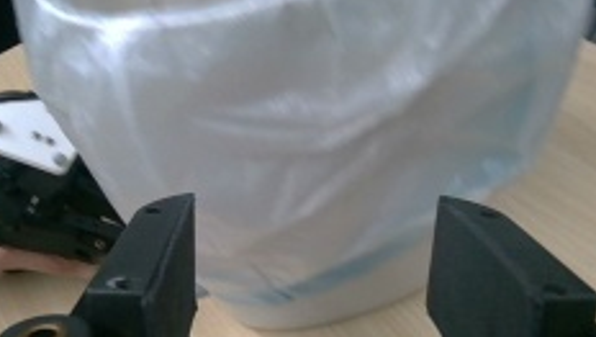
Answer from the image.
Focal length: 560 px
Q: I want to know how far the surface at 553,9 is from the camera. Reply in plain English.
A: Roughly 20.5cm.
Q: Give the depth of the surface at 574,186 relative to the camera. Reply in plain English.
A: Looks like 40.6cm.
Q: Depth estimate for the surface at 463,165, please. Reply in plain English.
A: Roughly 24.3cm from the viewpoint.
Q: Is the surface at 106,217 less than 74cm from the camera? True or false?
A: True
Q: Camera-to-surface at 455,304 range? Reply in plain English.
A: The depth is 9.4cm.
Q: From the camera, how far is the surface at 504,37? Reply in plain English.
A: The surface at 504,37 sits about 19.7cm away.
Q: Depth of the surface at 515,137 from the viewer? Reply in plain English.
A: Roughly 24.0cm.
